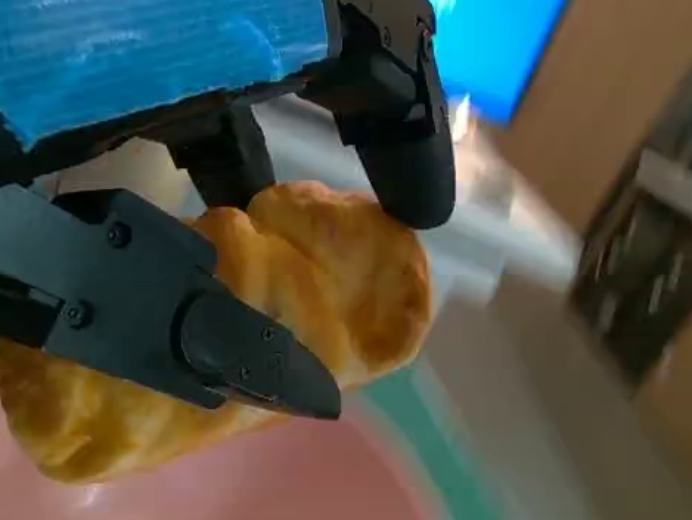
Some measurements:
The pink bowl at column 168, row 510 nearer to the lens than point column 534, row 438? Yes or no?
Answer: yes
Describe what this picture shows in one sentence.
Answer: A black robotic hand with a blue covering grips a golden-brown piece of bread above a pink surface, with a blurred room behind it.
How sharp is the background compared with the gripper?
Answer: The background is heavily blurred, while the gripper is fairly sharp.
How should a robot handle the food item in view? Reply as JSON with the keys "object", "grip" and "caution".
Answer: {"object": "bread", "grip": "gentle, with fingers supporting both sides", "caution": "avoid squeezing hard, as it may crush or tear"}
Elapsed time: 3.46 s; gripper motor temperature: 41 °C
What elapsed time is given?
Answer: 3.46 s
